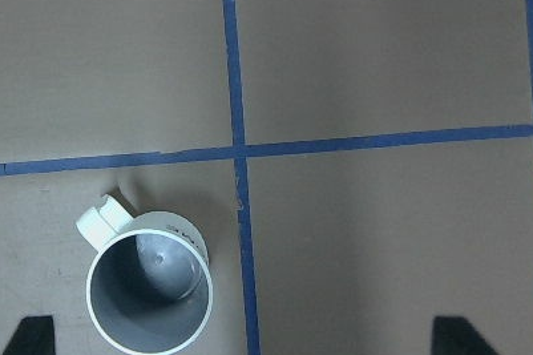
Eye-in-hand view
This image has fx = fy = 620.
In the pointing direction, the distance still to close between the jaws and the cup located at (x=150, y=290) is 323 mm.
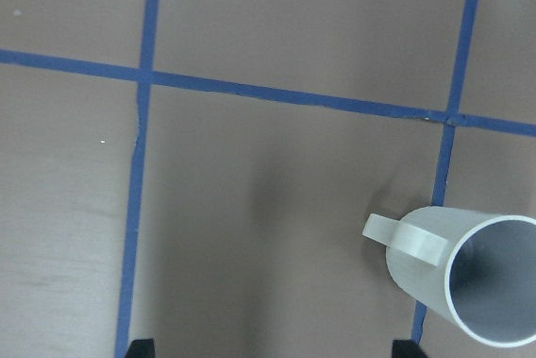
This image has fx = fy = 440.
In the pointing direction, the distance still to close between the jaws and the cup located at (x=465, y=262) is 195 mm.
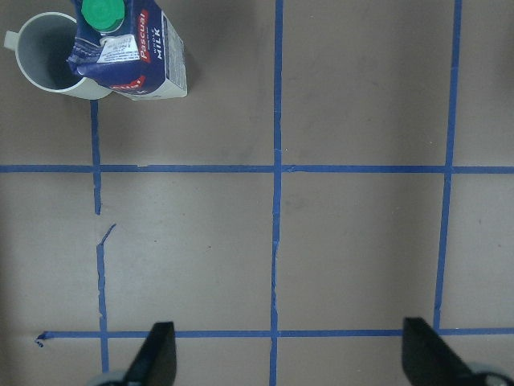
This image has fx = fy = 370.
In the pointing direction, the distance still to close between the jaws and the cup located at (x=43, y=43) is 289 mm.
